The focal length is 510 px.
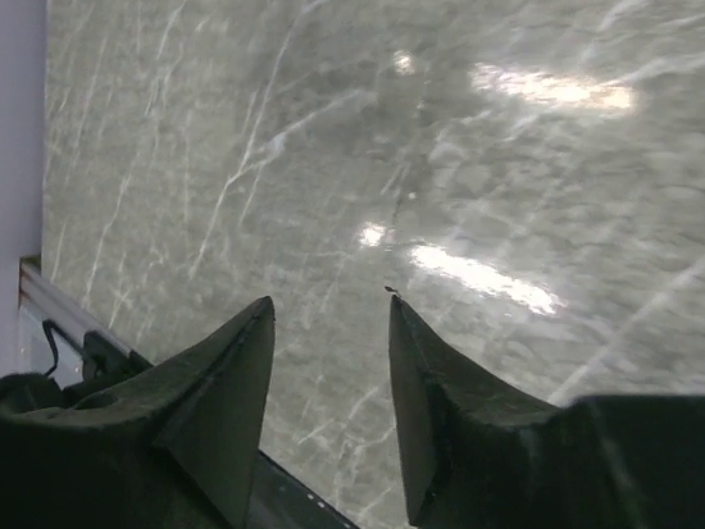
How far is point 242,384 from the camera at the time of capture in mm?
105

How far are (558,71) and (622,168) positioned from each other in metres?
0.060

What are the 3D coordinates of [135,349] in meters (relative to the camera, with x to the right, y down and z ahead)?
(-0.236, 0.092, 0.546)

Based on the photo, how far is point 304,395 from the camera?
1.319 ft

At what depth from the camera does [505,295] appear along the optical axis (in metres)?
0.292

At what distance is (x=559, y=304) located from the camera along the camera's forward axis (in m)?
0.275

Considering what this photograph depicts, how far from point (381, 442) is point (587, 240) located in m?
0.200

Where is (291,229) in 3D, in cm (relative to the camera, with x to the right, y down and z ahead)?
(-4.6, -2.7, 38.4)

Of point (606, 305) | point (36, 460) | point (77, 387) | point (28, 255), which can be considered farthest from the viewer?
point (28, 255)

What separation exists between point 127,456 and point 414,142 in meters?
0.284

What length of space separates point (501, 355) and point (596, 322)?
0.188 feet

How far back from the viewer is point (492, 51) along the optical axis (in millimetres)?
275

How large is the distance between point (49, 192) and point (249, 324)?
2.023 ft

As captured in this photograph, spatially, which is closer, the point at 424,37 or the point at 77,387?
the point at 424,37

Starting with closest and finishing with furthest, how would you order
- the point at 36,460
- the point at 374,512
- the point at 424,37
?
the point at 36,460 < the point at 424,37 < the point at 374,512

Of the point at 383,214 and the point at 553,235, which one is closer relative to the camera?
the point at 553,235

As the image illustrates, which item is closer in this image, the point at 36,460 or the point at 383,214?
the point at 36,460

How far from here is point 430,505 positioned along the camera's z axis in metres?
0.072

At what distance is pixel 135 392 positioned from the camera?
0.265ft

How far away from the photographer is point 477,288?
0.302 m

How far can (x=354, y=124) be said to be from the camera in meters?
0.336

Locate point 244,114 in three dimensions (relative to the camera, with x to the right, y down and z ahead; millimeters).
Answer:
(-86, -119, 395)

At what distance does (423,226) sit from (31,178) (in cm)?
59.2
